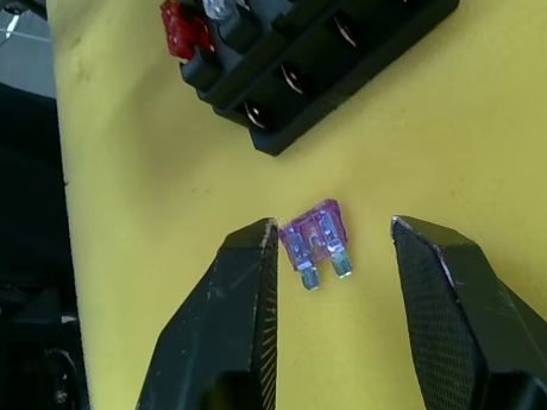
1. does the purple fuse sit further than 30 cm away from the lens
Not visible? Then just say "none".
nope
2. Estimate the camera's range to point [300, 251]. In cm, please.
12.1
